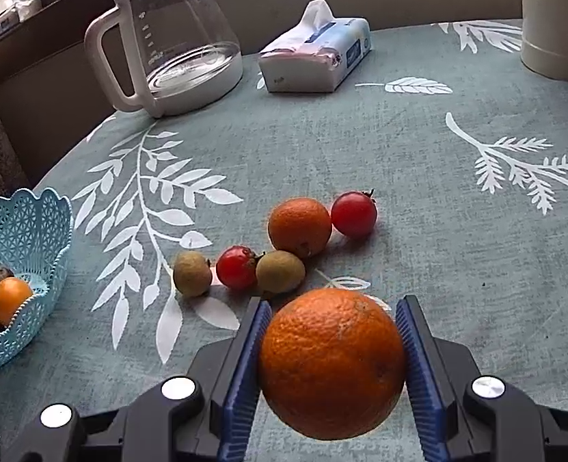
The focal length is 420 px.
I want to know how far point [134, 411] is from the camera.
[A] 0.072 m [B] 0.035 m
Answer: [A] 0.072 m
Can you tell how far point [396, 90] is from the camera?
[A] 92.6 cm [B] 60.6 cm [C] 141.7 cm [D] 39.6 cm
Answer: [D] 39.6 cm
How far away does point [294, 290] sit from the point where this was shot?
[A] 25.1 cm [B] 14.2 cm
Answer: [A] 25.1 cm
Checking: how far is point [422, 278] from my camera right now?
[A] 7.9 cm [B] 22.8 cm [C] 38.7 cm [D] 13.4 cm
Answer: [B] 22.8 cm
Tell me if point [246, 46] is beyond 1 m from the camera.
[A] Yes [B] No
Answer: [B] No
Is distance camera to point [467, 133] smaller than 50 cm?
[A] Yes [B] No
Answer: [A] Yes
